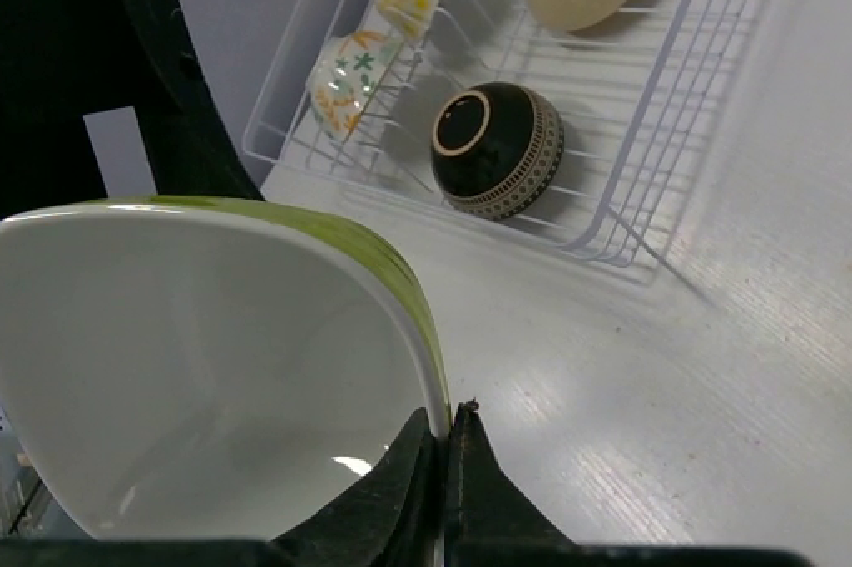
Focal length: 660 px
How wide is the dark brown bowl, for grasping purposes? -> The dark brown bowl is approximately 0.100m in width.
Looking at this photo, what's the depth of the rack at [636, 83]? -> The distance between the camera and the rack at [636, 83] comes out to 0.510m.
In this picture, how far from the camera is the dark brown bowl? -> The distance between the lens and the dark brown bowl is 0.475m.
